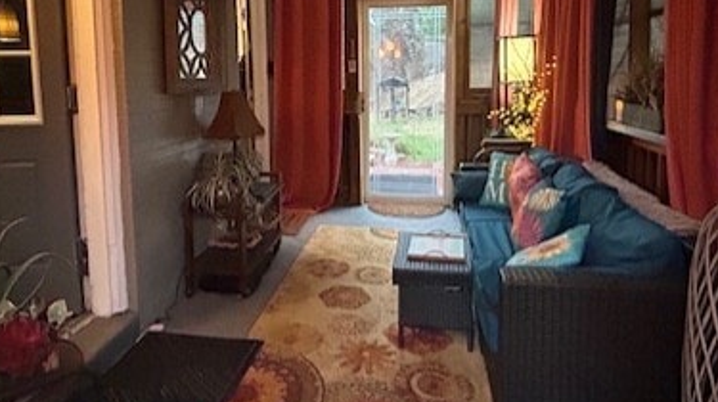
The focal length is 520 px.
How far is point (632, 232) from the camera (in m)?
1.829
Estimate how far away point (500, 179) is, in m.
3.621
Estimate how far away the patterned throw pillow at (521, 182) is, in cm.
321.1
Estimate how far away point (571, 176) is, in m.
2.885
